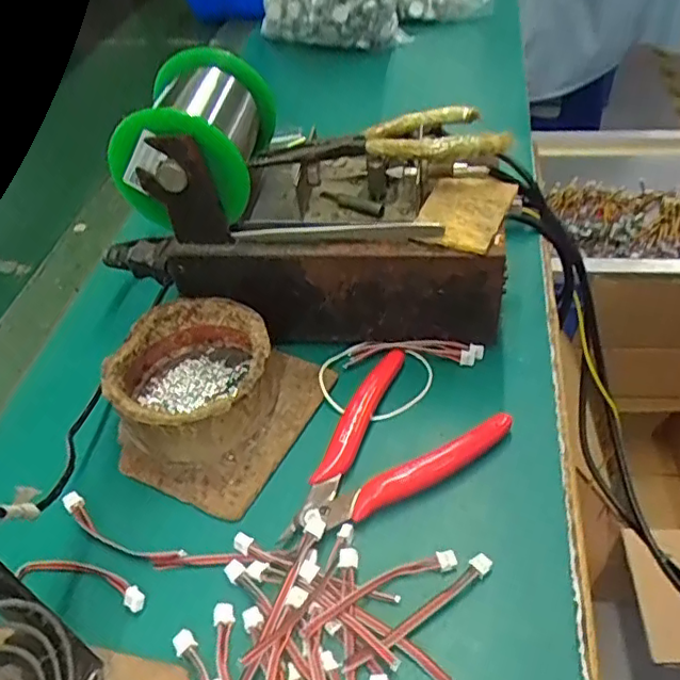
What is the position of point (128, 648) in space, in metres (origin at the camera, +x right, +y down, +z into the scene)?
(-0.087, 0.127, 0.262)

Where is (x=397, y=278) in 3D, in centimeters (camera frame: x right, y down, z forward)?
(3.0, -3.2, 33.0)

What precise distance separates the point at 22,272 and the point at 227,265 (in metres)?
0.210

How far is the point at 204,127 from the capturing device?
0.297 meters

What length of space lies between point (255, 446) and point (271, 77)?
553 millimetres

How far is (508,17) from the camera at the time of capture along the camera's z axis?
2.098 feet

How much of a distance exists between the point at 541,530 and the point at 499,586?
3.6cm

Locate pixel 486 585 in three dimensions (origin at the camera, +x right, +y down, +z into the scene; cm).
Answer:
(6.2, 10.4, 26.8)

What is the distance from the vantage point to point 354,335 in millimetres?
367

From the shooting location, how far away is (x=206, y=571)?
0.925ft

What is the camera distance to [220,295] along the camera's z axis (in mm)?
351

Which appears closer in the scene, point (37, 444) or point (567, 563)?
point (567, 563)

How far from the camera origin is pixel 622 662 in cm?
94.3

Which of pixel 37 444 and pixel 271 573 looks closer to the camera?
pixel 271 573

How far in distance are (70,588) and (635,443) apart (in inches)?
40.27

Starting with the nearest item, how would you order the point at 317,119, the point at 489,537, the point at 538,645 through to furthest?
the point at 538,645
the point at 489,537
the point at 317,119

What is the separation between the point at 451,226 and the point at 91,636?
0.249 meters

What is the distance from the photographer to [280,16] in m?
0.675

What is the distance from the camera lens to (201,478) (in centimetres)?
31.6

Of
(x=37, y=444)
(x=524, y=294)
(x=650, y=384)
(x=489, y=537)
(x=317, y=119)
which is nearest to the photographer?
(x=489, y=537)

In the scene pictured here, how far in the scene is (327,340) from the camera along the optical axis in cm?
37.0

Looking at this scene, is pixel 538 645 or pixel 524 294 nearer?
pixel 538 645

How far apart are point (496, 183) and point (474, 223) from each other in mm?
33
